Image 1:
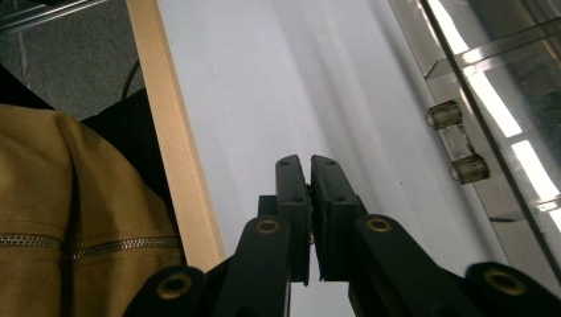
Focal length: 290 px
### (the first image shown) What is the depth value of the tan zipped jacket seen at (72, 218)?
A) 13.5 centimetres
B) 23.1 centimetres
B)

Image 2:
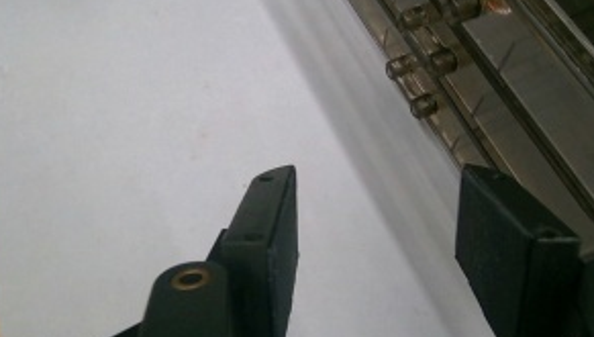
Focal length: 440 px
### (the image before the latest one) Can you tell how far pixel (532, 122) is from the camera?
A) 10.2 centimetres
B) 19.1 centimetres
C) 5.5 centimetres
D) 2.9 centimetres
B)

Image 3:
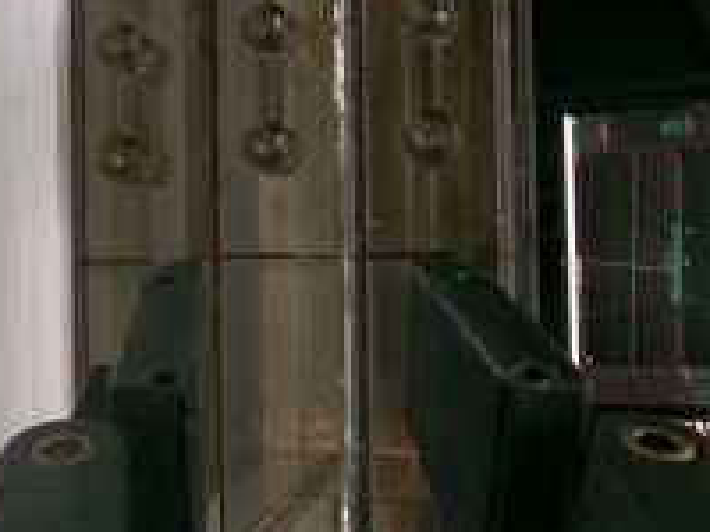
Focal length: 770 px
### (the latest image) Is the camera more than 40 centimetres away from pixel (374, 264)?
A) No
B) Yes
A)

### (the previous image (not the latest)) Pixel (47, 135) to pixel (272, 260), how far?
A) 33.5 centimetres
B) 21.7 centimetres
B)

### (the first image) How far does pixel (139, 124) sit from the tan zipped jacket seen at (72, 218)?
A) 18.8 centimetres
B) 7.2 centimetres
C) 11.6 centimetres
C)

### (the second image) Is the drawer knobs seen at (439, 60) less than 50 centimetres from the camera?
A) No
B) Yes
B)

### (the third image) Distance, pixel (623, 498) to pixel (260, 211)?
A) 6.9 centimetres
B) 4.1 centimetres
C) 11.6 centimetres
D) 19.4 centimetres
C)

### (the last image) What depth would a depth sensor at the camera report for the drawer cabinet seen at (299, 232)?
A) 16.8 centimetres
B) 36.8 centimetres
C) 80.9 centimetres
A)

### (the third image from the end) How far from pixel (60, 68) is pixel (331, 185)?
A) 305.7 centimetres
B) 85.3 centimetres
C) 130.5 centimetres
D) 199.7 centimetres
C)

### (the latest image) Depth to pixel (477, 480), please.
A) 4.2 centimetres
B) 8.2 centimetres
B)

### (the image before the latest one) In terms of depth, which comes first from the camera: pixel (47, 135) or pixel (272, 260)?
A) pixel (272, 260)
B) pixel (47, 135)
A)

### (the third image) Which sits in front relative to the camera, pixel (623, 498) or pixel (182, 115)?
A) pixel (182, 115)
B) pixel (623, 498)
B)

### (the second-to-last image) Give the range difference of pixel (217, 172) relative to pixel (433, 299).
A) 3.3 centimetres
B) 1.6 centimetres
A)

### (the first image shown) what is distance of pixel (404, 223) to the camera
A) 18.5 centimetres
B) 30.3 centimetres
A)

